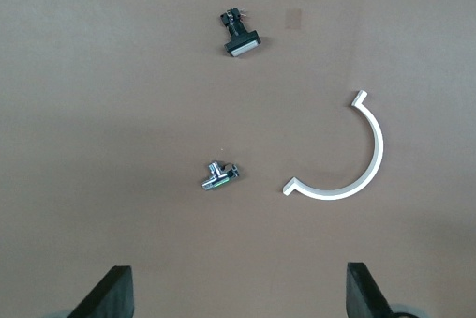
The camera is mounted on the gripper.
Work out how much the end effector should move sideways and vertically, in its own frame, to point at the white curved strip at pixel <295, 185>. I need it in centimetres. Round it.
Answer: Move the gripper 6 centimetres right and 5 centimetres down.
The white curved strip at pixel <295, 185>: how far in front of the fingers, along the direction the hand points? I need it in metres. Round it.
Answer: About 0.39 metres.
